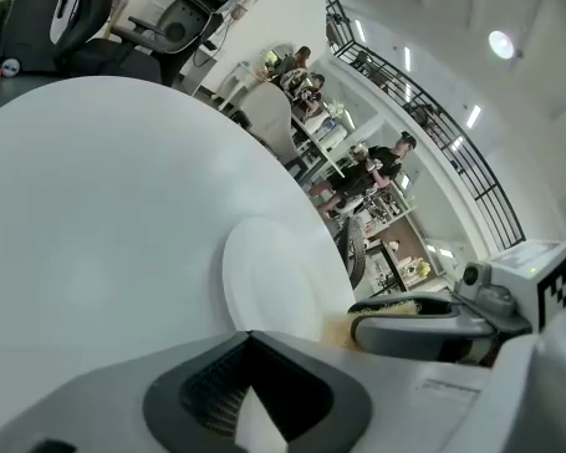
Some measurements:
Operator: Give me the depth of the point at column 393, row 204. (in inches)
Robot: 136.1 in
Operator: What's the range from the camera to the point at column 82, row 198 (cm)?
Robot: 7.8 cm
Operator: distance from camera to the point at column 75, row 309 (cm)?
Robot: 5.3 cm
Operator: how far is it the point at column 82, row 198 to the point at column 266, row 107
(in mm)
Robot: 998 mm
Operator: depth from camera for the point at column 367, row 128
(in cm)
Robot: 404.9 cm
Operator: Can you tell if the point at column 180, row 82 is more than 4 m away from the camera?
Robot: No
